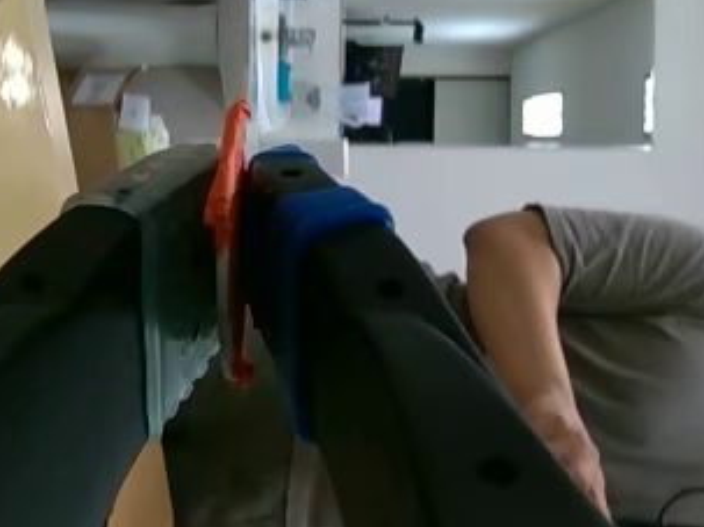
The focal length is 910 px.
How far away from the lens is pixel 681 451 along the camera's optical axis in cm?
104.0

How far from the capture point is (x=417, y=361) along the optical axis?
8.0 centimetres

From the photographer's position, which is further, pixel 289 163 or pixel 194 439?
pixel 194 439

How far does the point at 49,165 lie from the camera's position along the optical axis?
25.0 cm

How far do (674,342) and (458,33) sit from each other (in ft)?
7.779

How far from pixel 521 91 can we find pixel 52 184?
9.913 ft

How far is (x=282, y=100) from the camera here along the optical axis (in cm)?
244.8

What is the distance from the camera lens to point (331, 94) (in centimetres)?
247.4

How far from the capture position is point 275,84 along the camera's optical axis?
2365mm

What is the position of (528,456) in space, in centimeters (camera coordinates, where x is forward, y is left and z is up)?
(7.0, -1.3, -1.4)

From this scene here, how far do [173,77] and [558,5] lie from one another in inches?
53.83

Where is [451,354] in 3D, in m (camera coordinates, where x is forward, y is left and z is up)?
(0.081, -0.009, -0.008)

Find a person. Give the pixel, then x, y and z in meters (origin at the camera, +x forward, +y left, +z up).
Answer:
[658,342], at (1.014, -0.333, -0.083)

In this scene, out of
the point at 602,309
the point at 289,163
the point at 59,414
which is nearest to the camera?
the point at 59,414

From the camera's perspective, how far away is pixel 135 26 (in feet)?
7.360

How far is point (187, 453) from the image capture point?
1.043 metres

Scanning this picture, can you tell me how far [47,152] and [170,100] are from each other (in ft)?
7.145

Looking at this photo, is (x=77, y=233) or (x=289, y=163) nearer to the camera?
(x=77, y=233)
